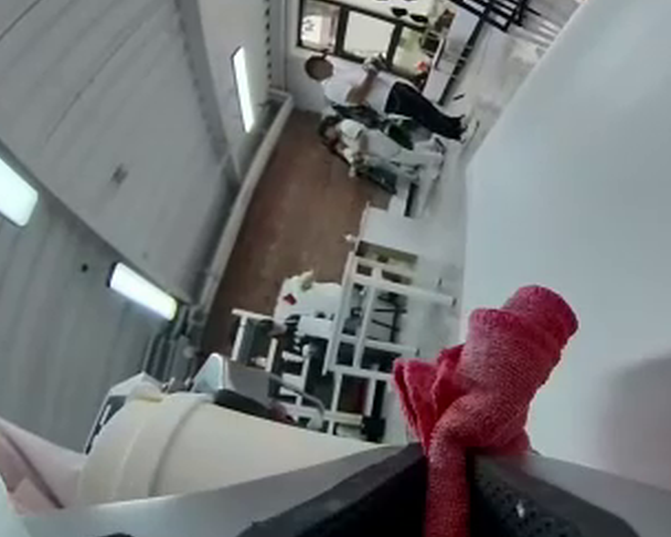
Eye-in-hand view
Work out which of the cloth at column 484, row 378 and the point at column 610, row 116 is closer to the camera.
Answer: The cloth at column 484, row 378.
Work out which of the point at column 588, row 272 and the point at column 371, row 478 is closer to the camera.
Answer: The point at column 371, row 478.
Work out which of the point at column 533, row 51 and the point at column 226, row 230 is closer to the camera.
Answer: The point at column 533, row 51.
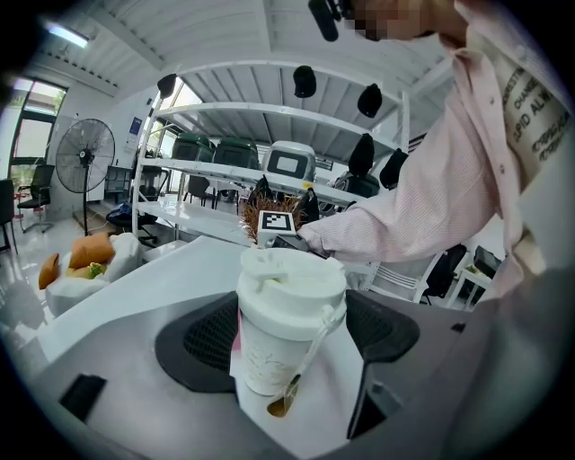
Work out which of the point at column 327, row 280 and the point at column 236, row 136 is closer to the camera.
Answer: The point at column 327, row 280.
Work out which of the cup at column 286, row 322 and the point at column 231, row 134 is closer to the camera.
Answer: The cup at column 286, row 322.
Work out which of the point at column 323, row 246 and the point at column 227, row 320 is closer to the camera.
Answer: The point at column 227, row 320.
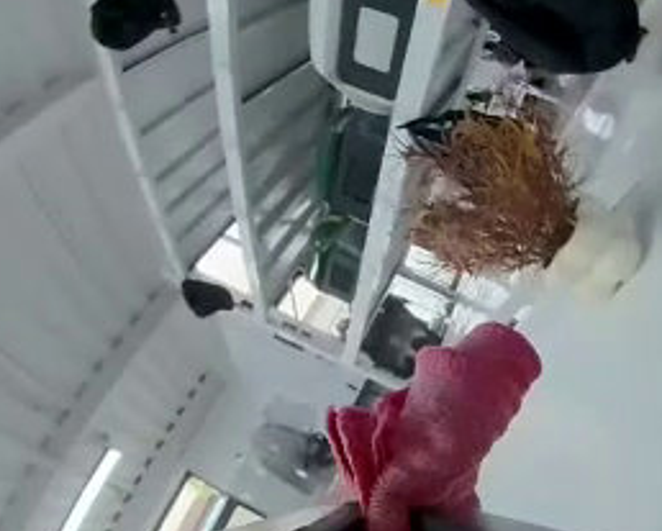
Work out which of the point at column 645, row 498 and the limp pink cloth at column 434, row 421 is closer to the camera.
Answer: The limp pink cloth at column 434, row 421.
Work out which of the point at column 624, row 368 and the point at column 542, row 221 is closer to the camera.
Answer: The point at column 624, row 368.
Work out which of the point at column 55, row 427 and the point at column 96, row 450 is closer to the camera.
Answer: The point at column 55, row 427.
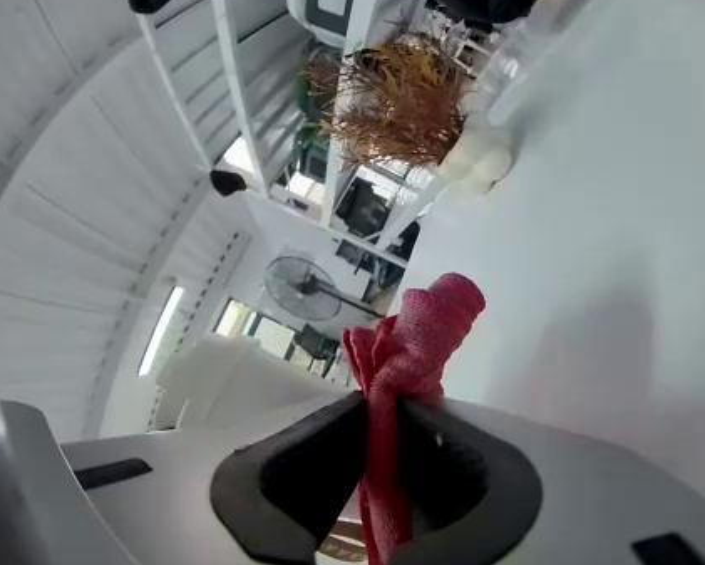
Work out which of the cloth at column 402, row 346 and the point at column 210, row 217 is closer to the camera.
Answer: The cloth at column 402, row 346.
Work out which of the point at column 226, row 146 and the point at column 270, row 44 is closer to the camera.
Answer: The point at column 270, row 44.
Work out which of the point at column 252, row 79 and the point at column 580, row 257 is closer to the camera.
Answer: The point at column 580, row 257.
